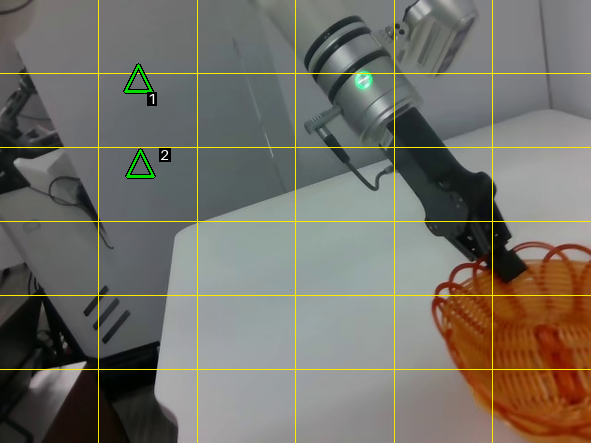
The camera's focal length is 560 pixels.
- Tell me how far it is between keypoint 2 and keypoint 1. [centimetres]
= 17.9
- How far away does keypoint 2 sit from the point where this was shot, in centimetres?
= 118.5
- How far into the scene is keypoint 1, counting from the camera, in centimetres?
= 110.3
